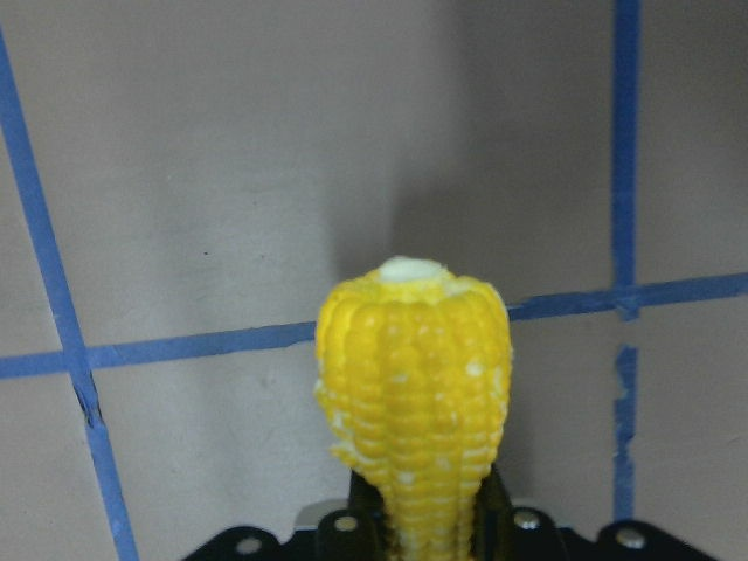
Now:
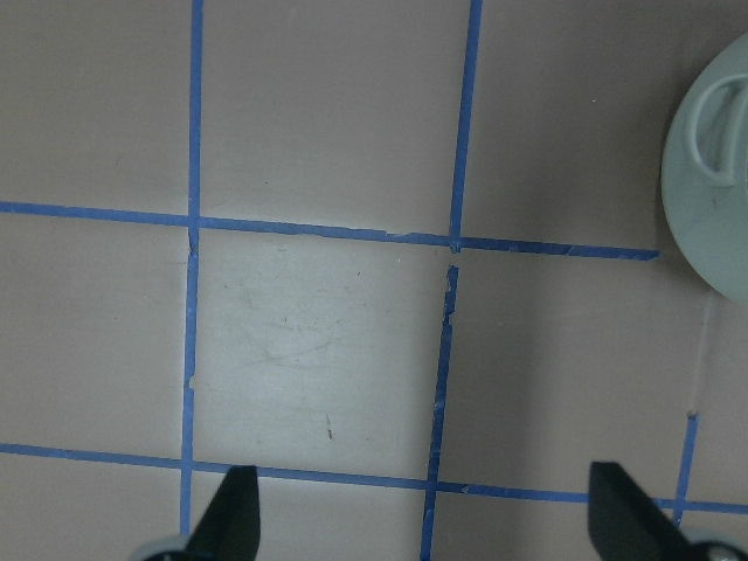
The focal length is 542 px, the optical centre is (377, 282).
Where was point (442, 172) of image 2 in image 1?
[581, 158]
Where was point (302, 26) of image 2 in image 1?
out of view
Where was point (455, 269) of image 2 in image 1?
[630, 353]
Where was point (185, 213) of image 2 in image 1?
[57, 348]
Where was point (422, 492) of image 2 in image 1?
out of view
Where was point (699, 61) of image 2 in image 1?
out of view
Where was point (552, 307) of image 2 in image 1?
out of view
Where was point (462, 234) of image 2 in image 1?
[637, 279]
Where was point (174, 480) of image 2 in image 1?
out of view
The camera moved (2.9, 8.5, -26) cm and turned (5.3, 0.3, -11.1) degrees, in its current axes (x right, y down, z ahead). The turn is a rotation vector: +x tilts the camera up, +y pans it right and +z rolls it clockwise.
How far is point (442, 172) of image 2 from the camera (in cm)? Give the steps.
Match in image 1: (581, 158)
Lens distortion: small
Corrected for the turn = (581, 158) rotated by (-5.3, -0.3, 11.1) degrees = (590, 250)
Parallax in x = 590 - 442 = 148 px
Pixels from centre = 590 - 377 = 213 px
Depth = (focal length · move right - pixels from centre · move ahead) / parallax = (542 · 2.9 - 213 · (-26)) / 148 = (1571.8 - (-5538)) / 148 = 7109.8 / 148 = 48.0 cm
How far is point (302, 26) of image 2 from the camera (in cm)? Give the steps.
Match in image 1: out of view, so can't triangulate
Depth by eye ≈ 46.6 cm
